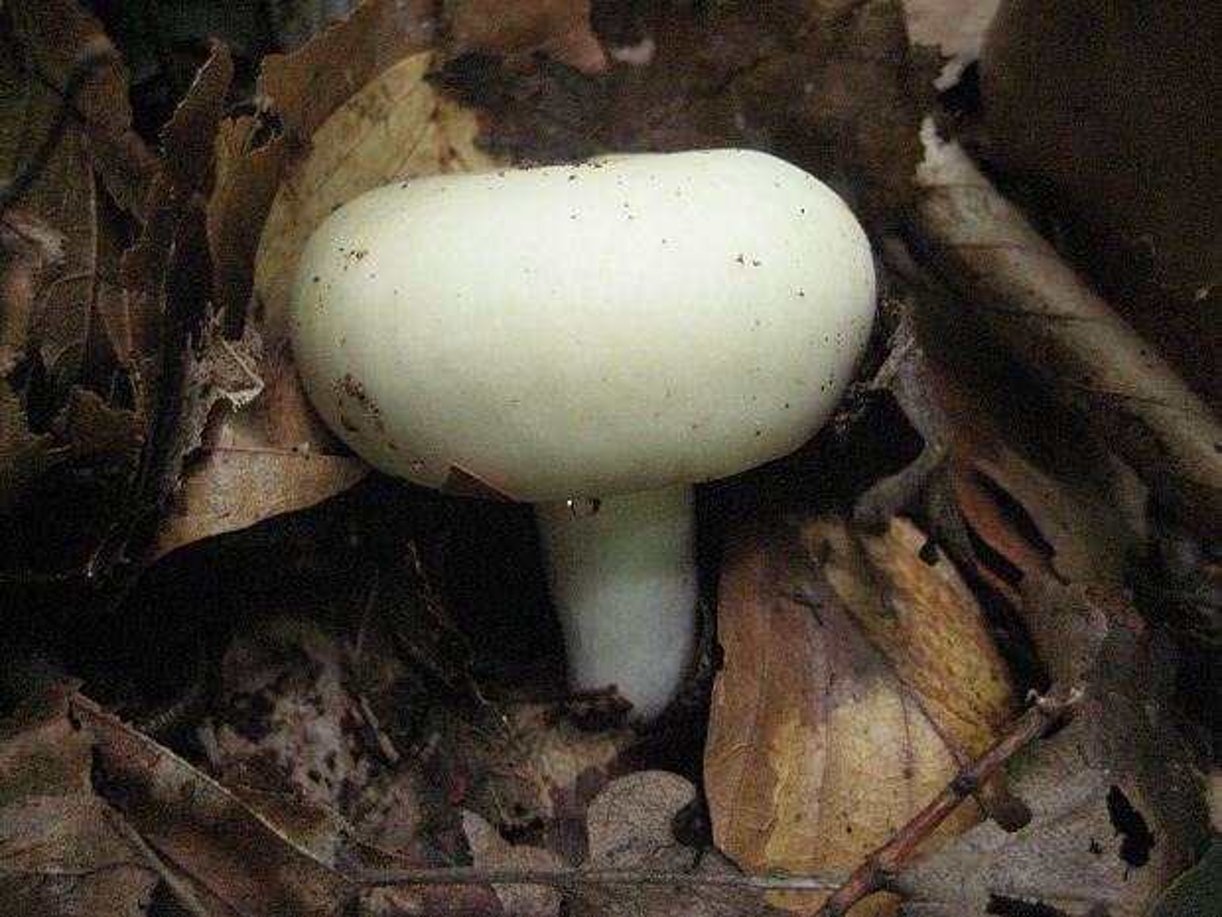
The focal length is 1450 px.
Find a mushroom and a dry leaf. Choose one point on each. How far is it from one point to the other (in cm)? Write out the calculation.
Mushroom: pixel (590, 359), depth ≈ 12.7 cm
Dry leaf: pixel (359, 166), depth ≈ 16.8 cm
Offset in the image plane ≈ 3.7 cm
Depth offset = 16.8 − 12.7 = 4.1 cm
Total distance = √(offset in the image plane² + depth offset²) = √(3.7² + 4.1²) = 5.5 cm
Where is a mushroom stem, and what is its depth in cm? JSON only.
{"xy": [625, 592], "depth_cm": 15.9}
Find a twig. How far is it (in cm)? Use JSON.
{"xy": [588, 880], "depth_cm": 13.8}
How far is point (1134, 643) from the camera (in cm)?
15.3
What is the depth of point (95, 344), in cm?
14.9
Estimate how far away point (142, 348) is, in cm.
15.0
